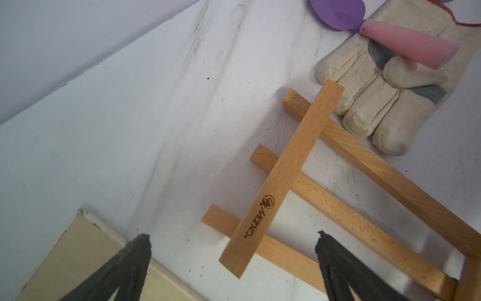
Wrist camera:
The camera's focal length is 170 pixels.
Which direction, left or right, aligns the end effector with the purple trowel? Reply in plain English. Relative to the end effector, the purple trowel falls on the right.
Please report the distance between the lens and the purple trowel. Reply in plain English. The purple trowel sits 20.0 centimeters from the camera.
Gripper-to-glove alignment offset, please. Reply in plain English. Aligning the claw with the glove in the gripper's own frame takes 20.2 centimeters right and 5.1 centimeters up.
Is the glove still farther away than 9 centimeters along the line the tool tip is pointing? yes
